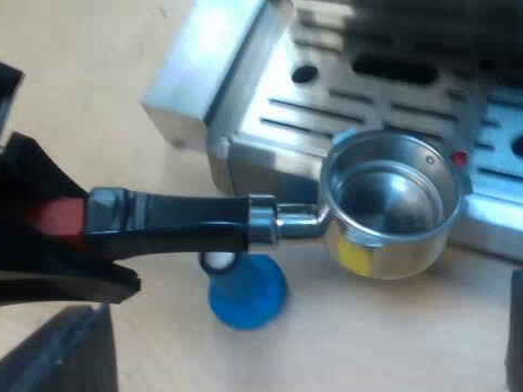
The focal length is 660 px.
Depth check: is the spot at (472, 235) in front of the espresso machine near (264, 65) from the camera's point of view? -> yes
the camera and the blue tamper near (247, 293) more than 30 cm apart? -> yes
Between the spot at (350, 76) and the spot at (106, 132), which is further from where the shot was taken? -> the spot at (106, 132)
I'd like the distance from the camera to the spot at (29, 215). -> approx. 30.9 cm
